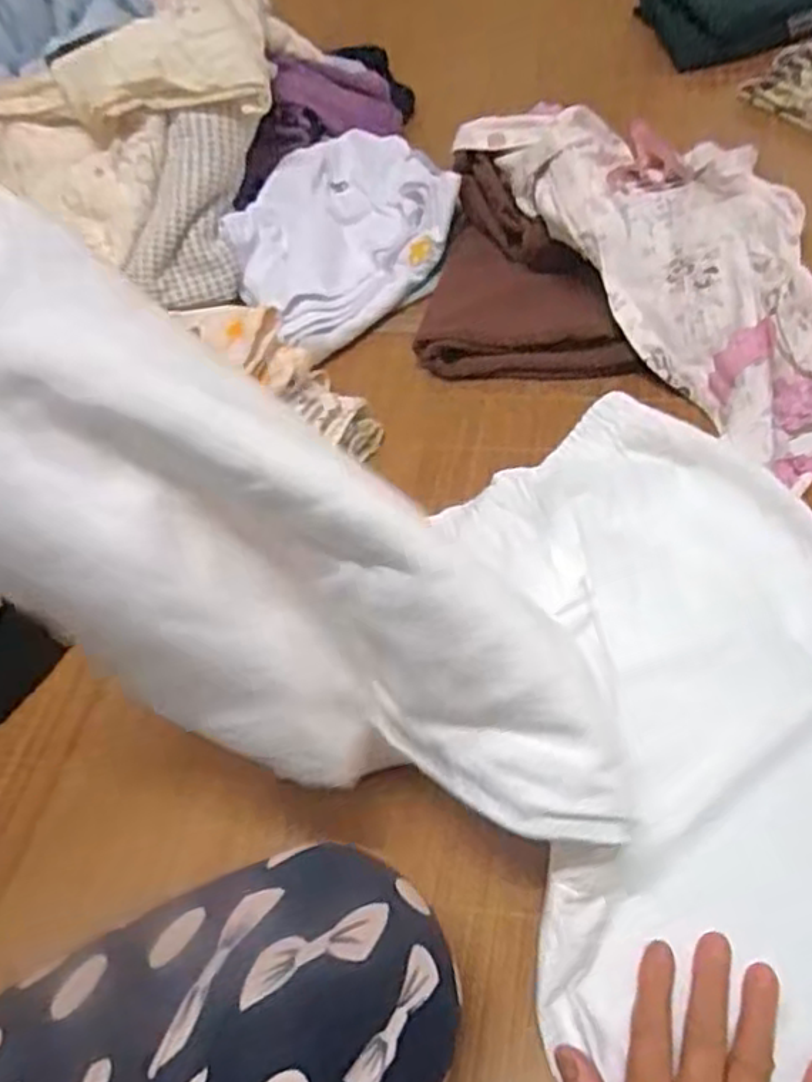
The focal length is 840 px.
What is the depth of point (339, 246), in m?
0.777
